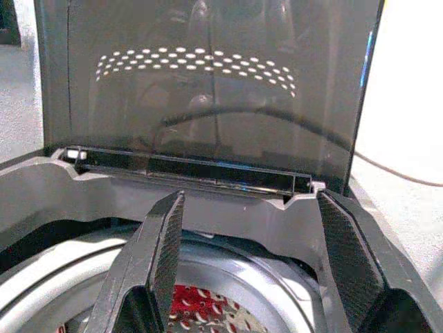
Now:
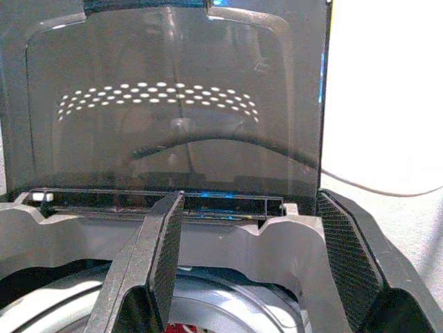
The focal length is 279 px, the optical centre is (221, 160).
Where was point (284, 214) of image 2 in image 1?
[312, 192]
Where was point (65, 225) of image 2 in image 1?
[97, 183]
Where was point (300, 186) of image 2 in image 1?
[331, 164]
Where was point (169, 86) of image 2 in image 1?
[208, 53]
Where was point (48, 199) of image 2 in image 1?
[81, 157]
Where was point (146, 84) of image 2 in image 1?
[184, 50]
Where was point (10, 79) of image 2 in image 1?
[52, 36]
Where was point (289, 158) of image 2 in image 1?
[322, 137]
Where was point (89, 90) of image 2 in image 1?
[127, 52]
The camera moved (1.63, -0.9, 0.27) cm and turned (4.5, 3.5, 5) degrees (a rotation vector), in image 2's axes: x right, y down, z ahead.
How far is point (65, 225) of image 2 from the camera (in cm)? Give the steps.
Match in image 1: (97, 183)
Lens distortion: small
Without the rotation = (97, 183) rotated by (-4.5, -3.5, -5) degrees = (78, 218)
Disparity in x = 78 - 65 = 13 px
Pixels from centre = 78 - 221 = -143 px
Depth = (focal length × move right - pixels from centre × move ahead) / disparity = (279 × 1.63 - (-143) × 0.27) / 13 = (454.77 - (-38.61)) / 13 = 493.38 / 13 = 38.0 cm
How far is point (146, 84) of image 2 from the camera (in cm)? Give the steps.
Match in image 1: (184, 50)
Lens distortion: small
Without the rotation = (184, 50) rotated by (-4.5, -3.5, -5) degrees = (159, 78)
Disparity in x = 159 - 146 = 13 px
Pixels from centre = 159 - 221 = -62 px
Depth = (focal length × move right - pixels from centre × move ahead) / disparity = (279 × 1.63 - (-62) × 0.27) / 13 = (454.77 - (-16.74)) / 13 = 471.51 / 13 = 36.3 cm
